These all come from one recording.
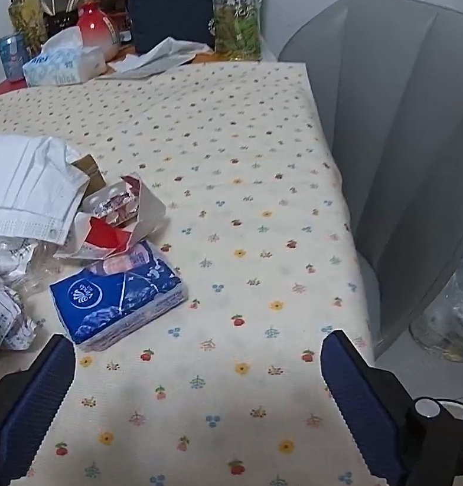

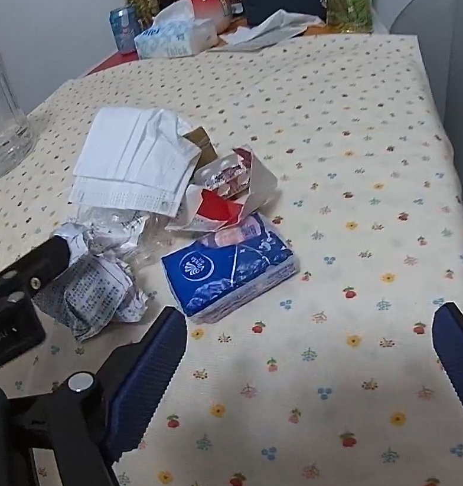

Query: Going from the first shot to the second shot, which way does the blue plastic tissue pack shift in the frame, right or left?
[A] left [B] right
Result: B
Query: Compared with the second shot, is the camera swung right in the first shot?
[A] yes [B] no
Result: A
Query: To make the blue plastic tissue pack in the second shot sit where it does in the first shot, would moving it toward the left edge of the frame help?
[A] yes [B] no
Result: A
